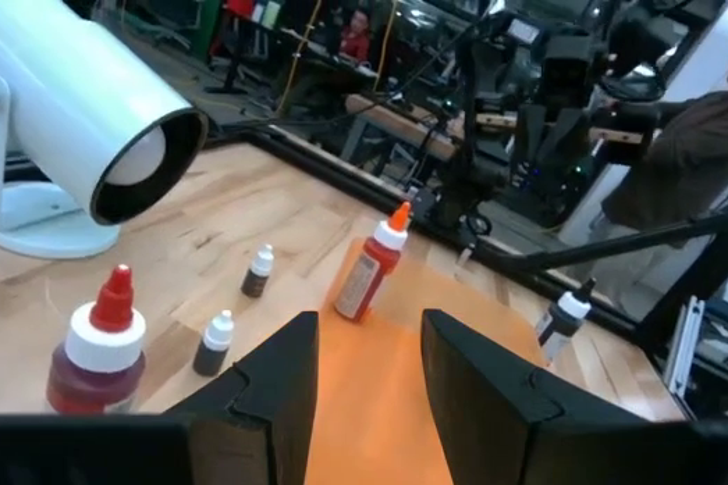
The orange-tipped bottle at pixel (380, 255) — how wide is it in reality in centimeters? 3.1 cm
What's the depth to the orange-tipped bottle at pixel (380, 255) in centimeters? 39.5 cm
I need the length of the orange-tipped bottle at pixel (380, 255). Answer in centimeters. 12.1 cm
